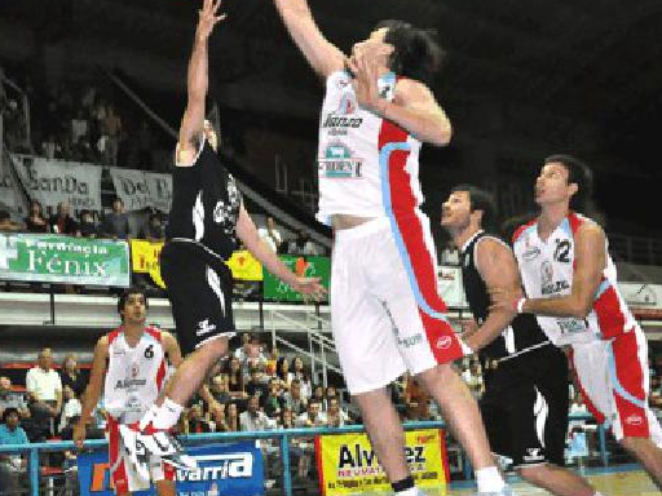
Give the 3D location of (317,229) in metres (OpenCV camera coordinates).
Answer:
(-0.27, -0.37, 22.98)

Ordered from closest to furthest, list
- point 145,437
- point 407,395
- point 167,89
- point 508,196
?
point 145,437, point 407,395, point 167,89, point 508,196

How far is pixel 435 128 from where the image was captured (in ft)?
14.6

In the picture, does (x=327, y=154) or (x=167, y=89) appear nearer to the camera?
(x=327, y=154)

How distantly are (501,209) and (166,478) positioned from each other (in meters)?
22.3

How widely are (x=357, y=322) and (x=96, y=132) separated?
53.7 ft

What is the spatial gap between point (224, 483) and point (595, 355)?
7709mm

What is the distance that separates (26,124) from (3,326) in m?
4.95

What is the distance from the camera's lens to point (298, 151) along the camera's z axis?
85.8ft

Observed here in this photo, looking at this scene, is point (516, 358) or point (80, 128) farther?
point (80, 128)

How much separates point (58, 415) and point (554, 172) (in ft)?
26.6

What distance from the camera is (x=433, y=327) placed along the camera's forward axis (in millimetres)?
4651

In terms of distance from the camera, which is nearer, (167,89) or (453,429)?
(453,429)

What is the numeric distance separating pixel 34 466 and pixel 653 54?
22387 mm

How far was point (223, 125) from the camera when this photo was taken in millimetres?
24329

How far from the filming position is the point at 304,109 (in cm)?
2656

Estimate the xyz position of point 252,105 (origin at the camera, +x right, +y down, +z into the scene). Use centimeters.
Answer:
(-173, -316, 2542)

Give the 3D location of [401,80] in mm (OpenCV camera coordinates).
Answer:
(293, -700, 4844)

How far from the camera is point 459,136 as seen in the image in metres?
28.5

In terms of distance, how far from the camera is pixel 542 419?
5833mm

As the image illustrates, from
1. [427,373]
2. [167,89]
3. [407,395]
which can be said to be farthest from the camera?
[167,89]

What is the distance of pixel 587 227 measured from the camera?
5077 millimetres

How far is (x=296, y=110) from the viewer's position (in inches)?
1035
